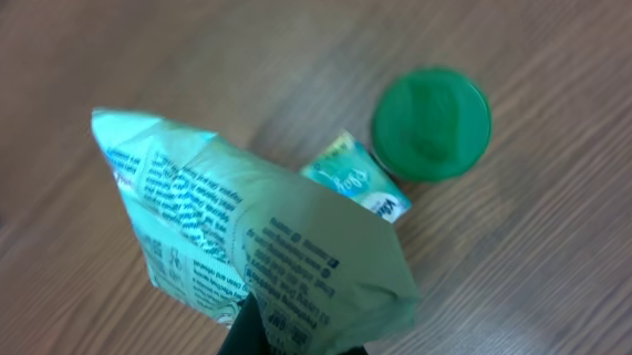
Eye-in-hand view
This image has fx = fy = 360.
Distance, the mint-green printed packet near (252, 242) to the surface at (218, 211)? Approx. 1.3 cm
Distance, the surface at (537, 37) to the surface at (206, 221)? Approx. 30.6 cm
Distance, the surface at (437, 211) to the surface at (447, 303)? Approx. 7.4 cm
Distance, the surface at (424, 342) to the surface at (551, 136)? Approx. 19.2 cm
Is the surface at (537, 37) farther from the camera than the mint-green printed packet near (252, 242), or is it the other way around? The surface at (537, 37)
